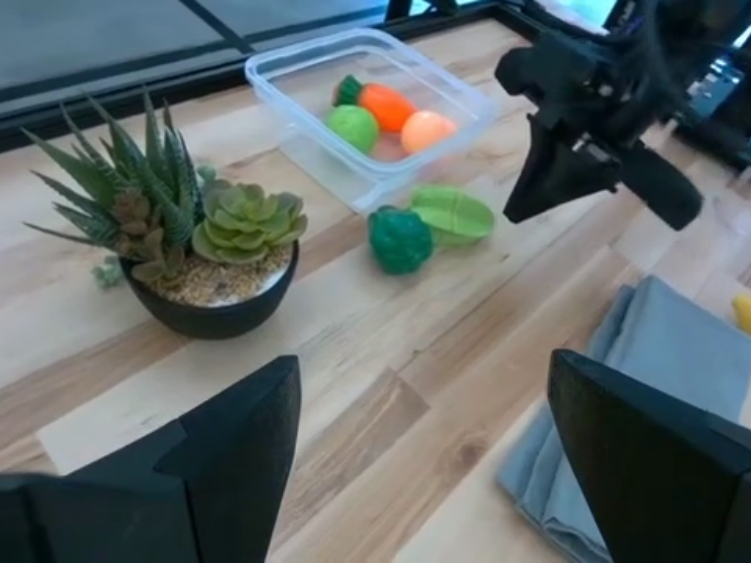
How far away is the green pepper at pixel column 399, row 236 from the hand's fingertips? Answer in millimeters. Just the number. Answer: 266
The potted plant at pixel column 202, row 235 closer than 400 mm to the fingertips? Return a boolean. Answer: true
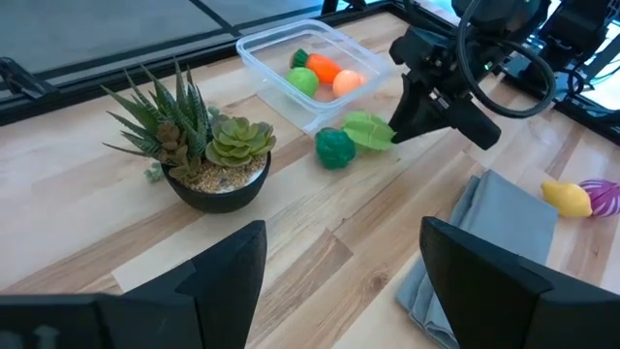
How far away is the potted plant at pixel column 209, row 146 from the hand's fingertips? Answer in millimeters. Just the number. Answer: 208
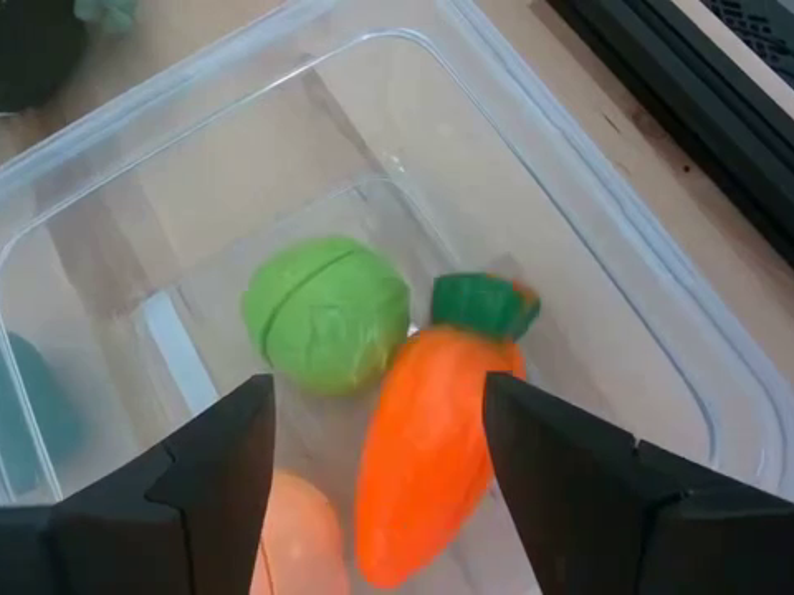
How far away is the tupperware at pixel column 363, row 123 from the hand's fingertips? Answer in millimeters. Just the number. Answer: 141
